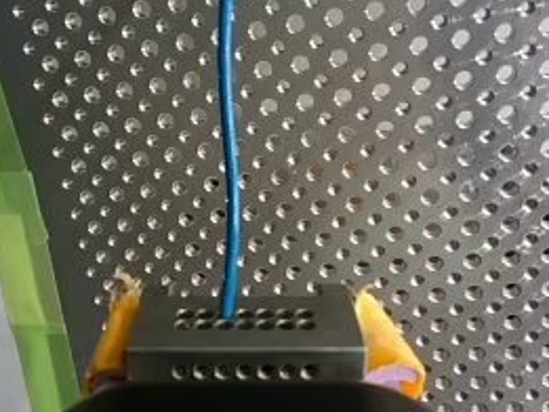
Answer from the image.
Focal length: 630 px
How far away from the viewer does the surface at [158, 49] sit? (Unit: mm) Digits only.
344
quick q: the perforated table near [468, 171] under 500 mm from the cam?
yes
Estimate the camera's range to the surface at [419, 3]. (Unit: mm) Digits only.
323
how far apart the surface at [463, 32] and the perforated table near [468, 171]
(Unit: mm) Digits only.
71
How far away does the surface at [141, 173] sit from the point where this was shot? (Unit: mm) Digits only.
370
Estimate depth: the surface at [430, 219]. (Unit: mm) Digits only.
357
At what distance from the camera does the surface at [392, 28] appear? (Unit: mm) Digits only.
329
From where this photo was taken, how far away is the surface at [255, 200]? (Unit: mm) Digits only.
366
